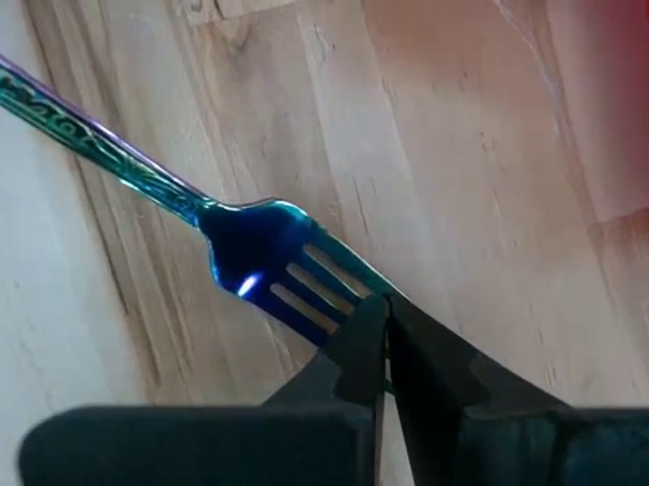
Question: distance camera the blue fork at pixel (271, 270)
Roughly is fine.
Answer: 111mm.

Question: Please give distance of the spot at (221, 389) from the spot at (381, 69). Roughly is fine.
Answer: 92mm.

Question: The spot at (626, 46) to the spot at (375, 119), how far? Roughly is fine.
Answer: 77mm.

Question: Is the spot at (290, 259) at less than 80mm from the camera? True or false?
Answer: False.

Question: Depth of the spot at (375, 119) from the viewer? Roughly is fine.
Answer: 115mm.

